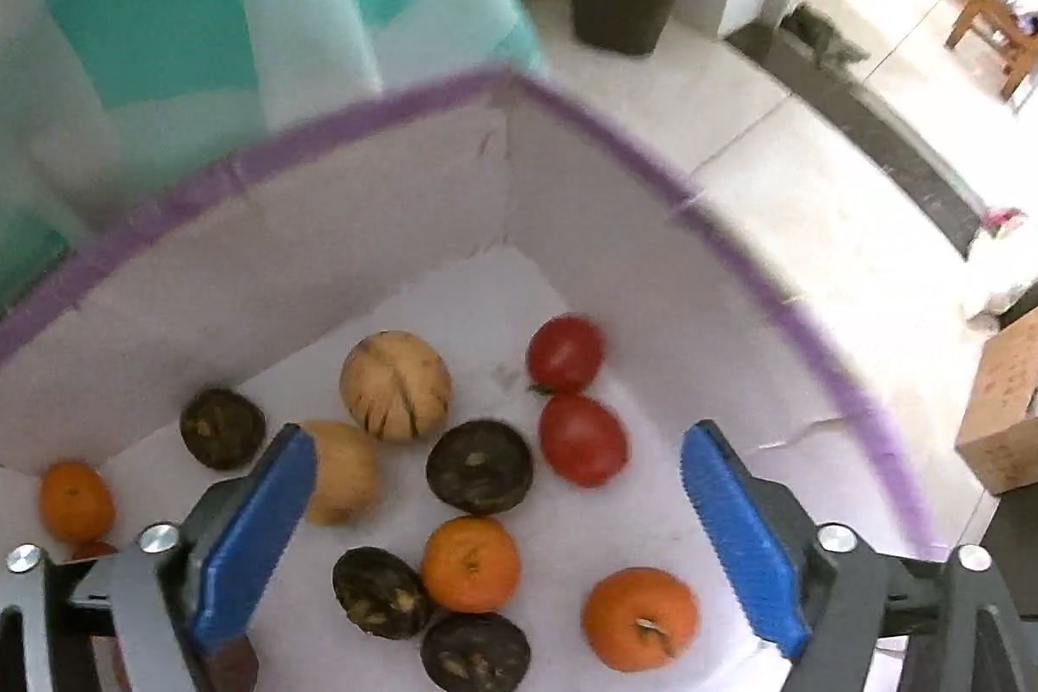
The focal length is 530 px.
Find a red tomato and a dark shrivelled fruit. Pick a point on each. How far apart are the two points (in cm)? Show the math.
Red tomato: pixel (585, 448), depth: about 19.9 cm
Dark shrivelled fruit: pixel (380, 591), depth: about 17.6 cm
Offset across the image: about 9.6 cm
Depth offset = 19.9 - 17.6 = 2.3 cm
Distance = sqrt(offset across the image^2 + depth offset^2) = sqrt(9.6^2 + 2.3^2) = 9.9 cm
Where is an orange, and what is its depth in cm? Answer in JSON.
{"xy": [471, 564], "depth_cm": 17.6}
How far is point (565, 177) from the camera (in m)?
0.19
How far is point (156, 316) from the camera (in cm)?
17.7
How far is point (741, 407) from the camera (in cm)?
16.8
